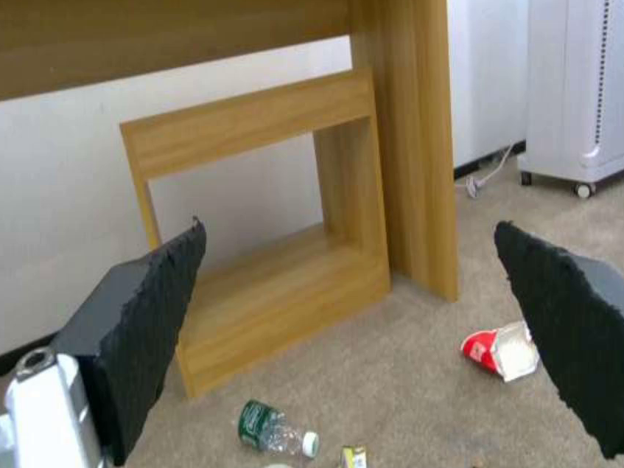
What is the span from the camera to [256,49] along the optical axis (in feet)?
3.174

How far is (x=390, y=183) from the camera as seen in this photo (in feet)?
3.367

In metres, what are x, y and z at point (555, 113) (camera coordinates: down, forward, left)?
(-0.335, 1.281, -0.900)

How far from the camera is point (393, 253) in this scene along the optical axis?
3.587ft

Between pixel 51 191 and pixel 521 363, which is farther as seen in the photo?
pixel 51 191

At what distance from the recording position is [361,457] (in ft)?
1.915

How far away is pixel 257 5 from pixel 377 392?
77.4cm

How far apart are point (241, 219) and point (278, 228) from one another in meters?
0.148

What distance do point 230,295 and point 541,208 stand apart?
3.612ft

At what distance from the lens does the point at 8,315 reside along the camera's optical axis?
1074 millimetres

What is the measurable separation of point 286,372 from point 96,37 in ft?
2.343

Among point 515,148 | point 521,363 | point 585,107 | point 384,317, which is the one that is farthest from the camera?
point 515,148

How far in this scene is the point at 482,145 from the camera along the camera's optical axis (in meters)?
1.778

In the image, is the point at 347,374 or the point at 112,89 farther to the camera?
the point at 112,89

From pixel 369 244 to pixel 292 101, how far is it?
0.388 metres

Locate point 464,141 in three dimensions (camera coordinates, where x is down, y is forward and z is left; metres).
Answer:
(-0.341, 1.726, -0.747)

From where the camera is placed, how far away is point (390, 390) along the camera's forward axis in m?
0.717

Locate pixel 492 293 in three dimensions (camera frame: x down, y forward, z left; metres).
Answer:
(0.116, 0.908, -0.469)

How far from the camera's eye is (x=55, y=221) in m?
1.086

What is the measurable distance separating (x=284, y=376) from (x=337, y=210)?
0.485 meters

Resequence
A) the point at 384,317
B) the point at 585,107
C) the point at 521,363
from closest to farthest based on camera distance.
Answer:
the point at 521,363, the point at 384,317, the point at 585,107

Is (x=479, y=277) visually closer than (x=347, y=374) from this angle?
No

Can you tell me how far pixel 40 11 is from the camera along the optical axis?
76.6 centimetres
